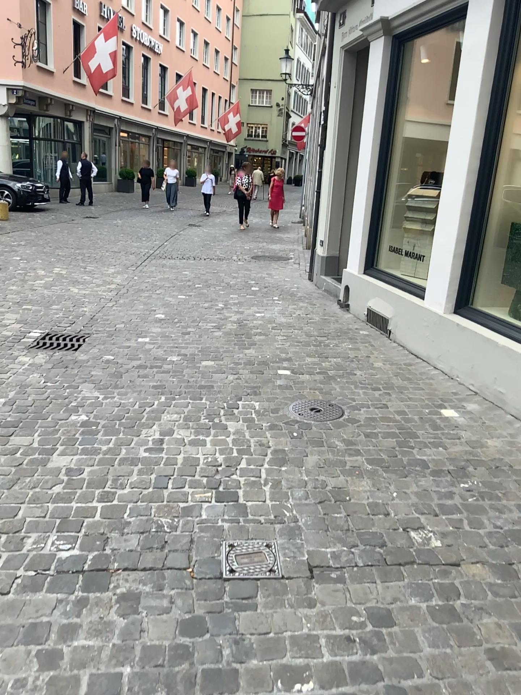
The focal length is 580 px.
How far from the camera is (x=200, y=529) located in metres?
2.26

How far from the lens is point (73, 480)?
2.57 metres

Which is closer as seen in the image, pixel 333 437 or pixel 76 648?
pixel 76 648

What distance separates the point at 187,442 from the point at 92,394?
3.03 feet

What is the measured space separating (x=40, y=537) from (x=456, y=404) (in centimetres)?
260

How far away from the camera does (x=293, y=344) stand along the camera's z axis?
4.84 m

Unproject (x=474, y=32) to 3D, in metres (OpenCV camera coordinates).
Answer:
(1.41, -2.01, 3.77)

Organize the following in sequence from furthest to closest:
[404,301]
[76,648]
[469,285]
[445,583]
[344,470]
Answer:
[404,301] → [469,285] → [344,470] → [445,583] → [76,648]

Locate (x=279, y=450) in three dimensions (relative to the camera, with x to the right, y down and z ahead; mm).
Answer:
(103, 567, 2951)

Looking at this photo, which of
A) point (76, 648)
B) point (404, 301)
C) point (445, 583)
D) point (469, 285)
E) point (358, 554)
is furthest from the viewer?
point (404, 301)

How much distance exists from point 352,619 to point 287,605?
21 centimetres

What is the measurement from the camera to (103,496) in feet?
8.05

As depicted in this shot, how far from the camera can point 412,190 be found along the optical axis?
4.80 metres

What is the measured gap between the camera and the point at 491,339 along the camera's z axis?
3789 millimetres

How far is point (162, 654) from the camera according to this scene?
5.45 ft

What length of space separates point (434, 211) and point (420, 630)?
11.0ft

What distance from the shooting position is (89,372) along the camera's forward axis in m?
3.99

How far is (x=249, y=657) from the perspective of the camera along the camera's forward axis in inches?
65.5

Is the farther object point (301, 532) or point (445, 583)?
point (301, 532)

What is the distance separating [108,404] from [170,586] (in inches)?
66.4

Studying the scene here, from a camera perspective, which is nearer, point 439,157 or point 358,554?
point 358,554

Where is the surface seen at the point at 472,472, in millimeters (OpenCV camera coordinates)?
(1031, 642, 2793)

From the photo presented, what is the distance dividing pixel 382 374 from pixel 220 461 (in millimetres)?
1793
